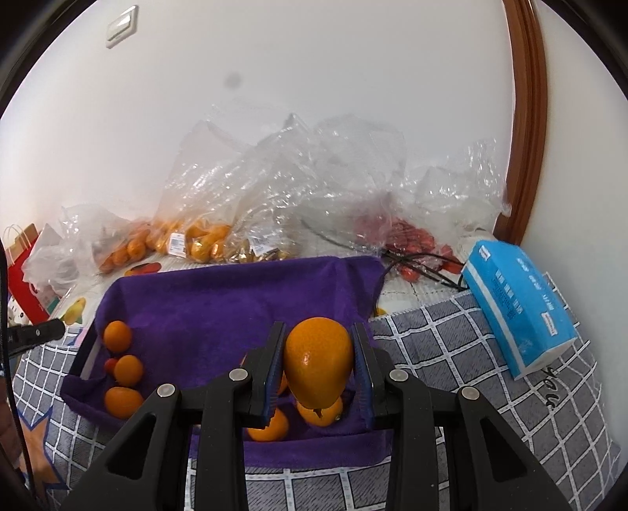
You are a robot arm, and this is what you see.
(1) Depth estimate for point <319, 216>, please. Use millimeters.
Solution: About 288 millimeters from the camera.
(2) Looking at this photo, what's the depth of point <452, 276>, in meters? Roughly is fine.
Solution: Approximately 0.29 meters.
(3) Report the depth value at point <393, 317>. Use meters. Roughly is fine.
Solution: 0.25 meters from the camera.
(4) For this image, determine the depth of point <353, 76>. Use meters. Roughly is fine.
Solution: I'd estimate 0.29 meters.
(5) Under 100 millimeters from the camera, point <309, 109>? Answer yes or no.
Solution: No
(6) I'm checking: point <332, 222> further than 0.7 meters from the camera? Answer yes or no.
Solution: No
